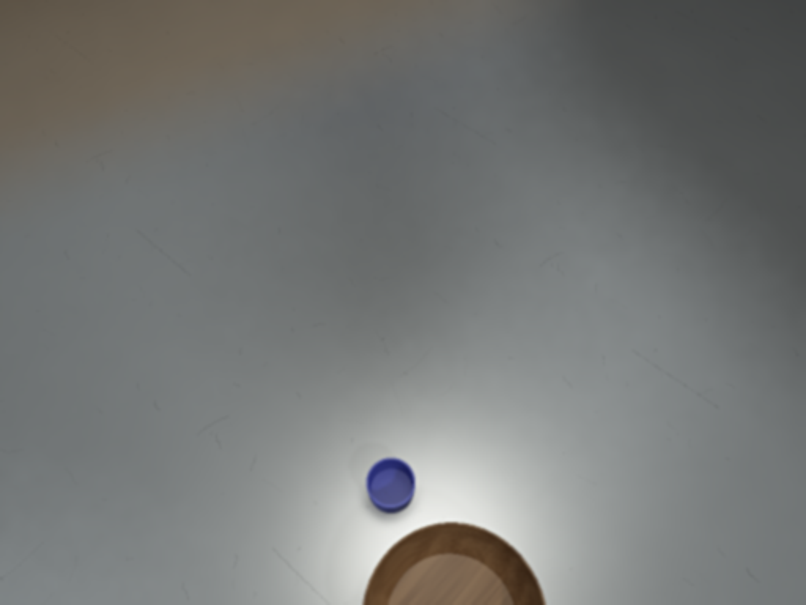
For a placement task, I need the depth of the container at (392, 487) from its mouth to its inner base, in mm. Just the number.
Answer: 19
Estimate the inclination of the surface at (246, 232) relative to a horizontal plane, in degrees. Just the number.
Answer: 0
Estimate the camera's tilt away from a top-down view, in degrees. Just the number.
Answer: 31
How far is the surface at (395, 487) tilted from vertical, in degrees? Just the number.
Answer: 90
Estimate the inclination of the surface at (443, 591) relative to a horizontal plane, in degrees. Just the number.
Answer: 0
